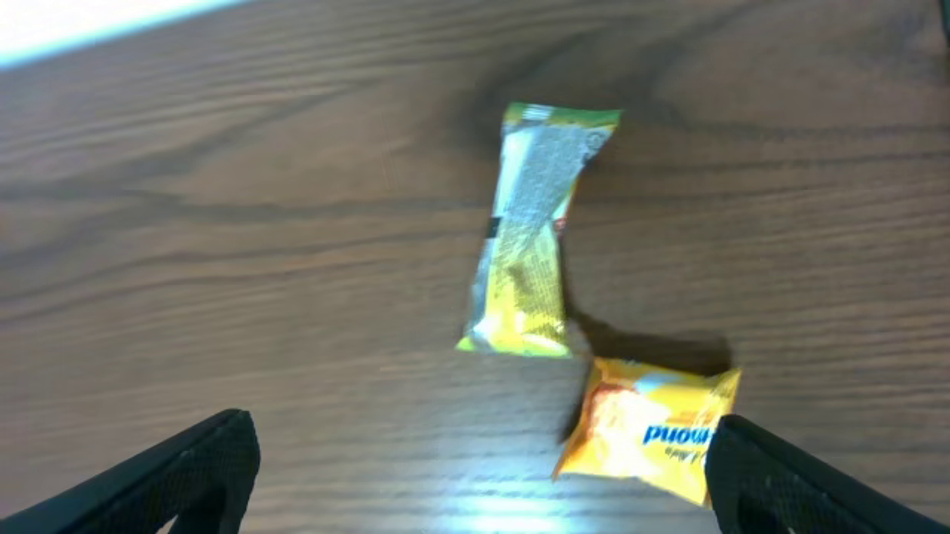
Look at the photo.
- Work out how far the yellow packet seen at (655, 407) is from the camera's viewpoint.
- 200 millimeters.
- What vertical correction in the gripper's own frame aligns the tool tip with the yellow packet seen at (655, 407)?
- Down by 68 millimeters.
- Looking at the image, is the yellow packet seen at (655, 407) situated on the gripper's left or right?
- Right.
